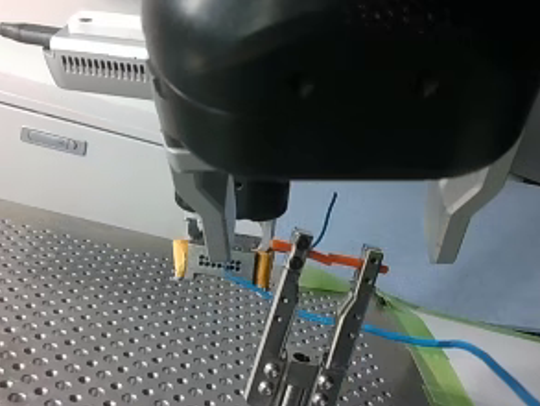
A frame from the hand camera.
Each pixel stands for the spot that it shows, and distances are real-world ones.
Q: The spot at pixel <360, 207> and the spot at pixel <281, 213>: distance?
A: 59.6 centimeters.
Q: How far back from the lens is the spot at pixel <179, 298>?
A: 50.9 centimeters.
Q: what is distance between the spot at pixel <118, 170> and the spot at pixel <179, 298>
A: 63.2 centimeters.
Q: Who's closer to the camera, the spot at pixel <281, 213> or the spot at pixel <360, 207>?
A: The spot at pixel <281, 213>.
